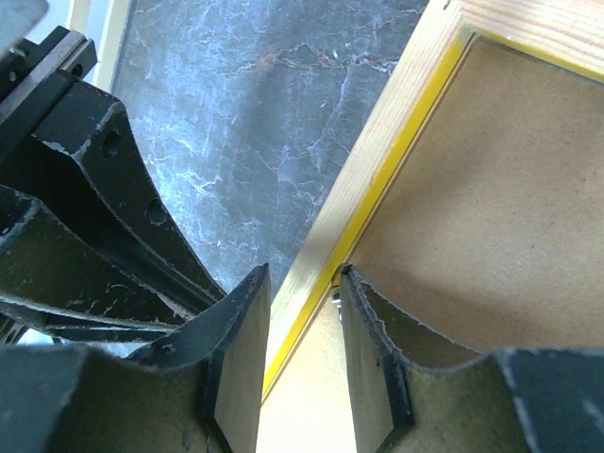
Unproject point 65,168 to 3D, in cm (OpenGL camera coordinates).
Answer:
(-6.1, 1.5, -10.5)

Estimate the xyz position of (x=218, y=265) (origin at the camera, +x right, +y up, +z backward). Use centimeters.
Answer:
(-4.9, -2.3, -24.2)

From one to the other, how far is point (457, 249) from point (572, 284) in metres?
0.032

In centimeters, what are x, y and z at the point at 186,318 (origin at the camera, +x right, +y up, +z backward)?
(-4.2, -3.4, -15.0)

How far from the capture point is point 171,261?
139 mm

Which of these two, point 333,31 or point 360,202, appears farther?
point 333,31

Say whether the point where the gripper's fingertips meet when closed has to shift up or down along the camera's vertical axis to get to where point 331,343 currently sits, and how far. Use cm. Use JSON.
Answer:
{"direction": "down", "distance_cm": 2.9}

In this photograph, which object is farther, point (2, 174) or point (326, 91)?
point (326, 91)

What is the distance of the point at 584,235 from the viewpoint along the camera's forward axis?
0.102 meters

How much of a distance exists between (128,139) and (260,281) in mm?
55

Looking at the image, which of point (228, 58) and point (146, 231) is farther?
point (228, 58)

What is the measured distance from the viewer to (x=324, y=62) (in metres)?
0.181

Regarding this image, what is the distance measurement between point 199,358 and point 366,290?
0.057 meters

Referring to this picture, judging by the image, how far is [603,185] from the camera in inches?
3.93

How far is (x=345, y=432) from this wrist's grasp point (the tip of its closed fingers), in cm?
6.3

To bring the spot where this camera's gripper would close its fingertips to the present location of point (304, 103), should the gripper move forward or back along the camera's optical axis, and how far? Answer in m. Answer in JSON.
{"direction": "forward", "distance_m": 0.040}

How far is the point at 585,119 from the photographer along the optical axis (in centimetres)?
10.3

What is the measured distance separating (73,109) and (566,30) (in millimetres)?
125

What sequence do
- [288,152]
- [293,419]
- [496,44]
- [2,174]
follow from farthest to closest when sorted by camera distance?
[288,152] → [293,419] → [496,44] → [2,174]

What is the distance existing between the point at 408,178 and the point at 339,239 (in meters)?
0.032

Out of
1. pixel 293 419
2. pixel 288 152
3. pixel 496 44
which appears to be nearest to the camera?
pixel 496 44

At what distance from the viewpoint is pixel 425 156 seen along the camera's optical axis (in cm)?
13.4

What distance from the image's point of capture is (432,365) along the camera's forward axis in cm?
6.4

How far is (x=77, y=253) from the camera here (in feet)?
0.355

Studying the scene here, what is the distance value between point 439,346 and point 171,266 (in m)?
0.095

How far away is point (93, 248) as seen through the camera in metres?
0.125

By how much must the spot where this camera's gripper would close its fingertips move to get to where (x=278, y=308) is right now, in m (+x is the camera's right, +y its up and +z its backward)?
(-0.011, -0.017, -0.023)
